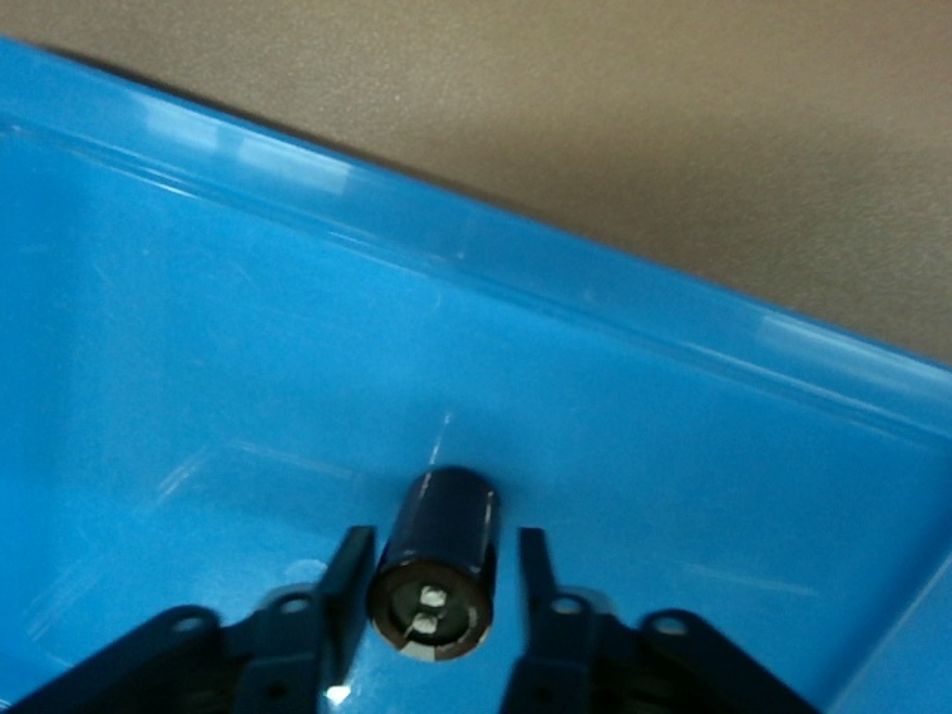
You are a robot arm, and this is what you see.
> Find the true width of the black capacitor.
From the image, the width of the black capacitor is estimated at 2.7 centimeters.
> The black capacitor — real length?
The longest measurement of the black capacitor is around 4.9 centimeters.
